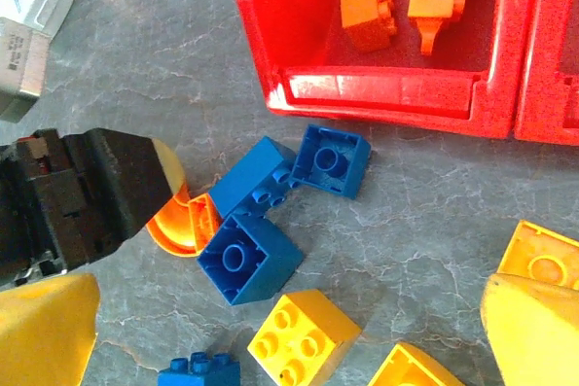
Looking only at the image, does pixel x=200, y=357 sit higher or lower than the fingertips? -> Pixel x=200, y=357 is lower in the image.
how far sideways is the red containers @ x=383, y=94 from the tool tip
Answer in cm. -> Around 4.3 cm to the right.
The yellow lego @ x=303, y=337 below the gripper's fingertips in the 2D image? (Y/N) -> Y.
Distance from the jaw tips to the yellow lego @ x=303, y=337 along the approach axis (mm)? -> Approx. 41 mm.
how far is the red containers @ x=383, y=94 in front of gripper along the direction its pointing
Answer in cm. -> 10.0 cm from the fingertips.
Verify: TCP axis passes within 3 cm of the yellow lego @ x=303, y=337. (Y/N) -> N
